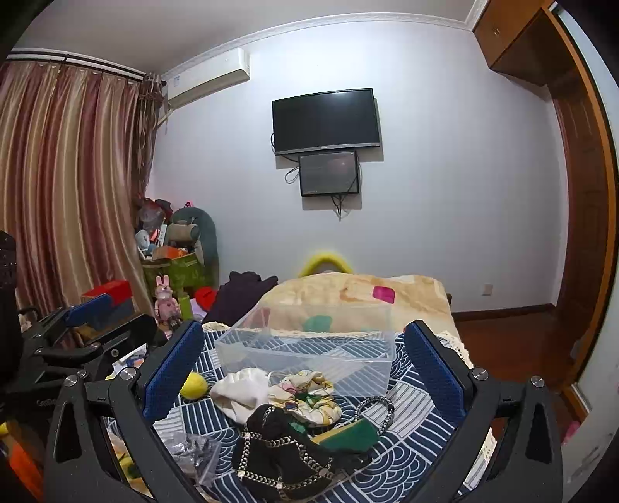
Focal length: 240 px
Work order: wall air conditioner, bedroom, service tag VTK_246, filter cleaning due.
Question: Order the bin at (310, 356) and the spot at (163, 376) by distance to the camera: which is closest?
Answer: the spot at (163, 376)

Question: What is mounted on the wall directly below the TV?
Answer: A smaller dark rectangular panel

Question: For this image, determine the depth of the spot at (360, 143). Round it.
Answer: 140cm

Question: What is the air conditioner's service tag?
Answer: The air conditioner's service tag is VTK_246.

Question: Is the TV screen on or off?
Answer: Off

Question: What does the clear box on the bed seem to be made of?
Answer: It seems to be made of transparent plastic.

